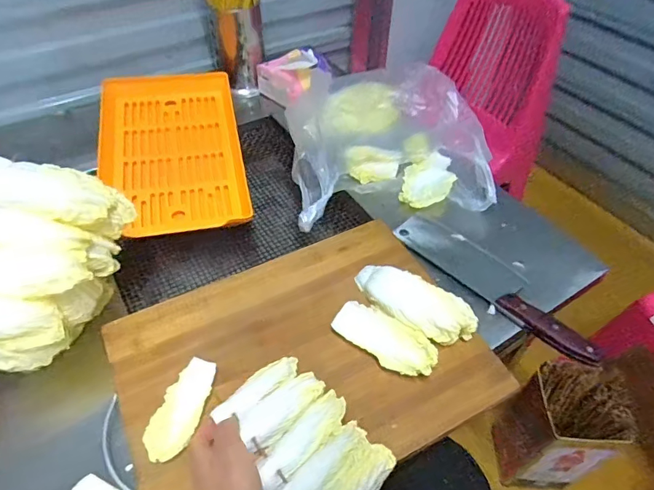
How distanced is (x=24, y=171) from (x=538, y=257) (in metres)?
0.622

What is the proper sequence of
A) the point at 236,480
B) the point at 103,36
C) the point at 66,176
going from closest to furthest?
1. the point at 236,480
2. the point at 66,176
3. the point at 103,36

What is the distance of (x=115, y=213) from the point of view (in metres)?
0.494

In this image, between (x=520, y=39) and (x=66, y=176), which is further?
(x=520, y=39)

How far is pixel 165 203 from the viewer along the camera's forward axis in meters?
0.678

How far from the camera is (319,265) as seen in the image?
0.571 m

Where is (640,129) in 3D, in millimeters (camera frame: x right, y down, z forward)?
(777, -287, 1109)

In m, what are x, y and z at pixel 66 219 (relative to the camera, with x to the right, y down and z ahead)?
(-0.266, -0.026, 0.457)

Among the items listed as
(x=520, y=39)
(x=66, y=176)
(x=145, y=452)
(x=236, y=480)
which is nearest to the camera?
(x=236, y=480)

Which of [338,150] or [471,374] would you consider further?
[338,150]

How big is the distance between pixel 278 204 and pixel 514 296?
0.375 m

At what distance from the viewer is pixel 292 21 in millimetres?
1025

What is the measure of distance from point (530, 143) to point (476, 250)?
548 millimetres

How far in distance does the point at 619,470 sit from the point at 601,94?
0.921 meters

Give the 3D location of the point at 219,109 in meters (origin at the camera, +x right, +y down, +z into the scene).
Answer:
(-0.191, -0.240, 0.793)

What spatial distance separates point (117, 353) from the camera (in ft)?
1.599

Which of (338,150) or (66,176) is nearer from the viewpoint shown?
(66,176)

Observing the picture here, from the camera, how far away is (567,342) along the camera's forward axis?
0.500 m

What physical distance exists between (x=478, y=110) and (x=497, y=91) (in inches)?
2.94

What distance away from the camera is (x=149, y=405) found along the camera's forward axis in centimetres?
44.9

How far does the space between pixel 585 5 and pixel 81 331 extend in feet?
4.429

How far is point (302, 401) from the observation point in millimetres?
437

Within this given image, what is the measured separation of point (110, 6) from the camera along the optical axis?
2.635 feet
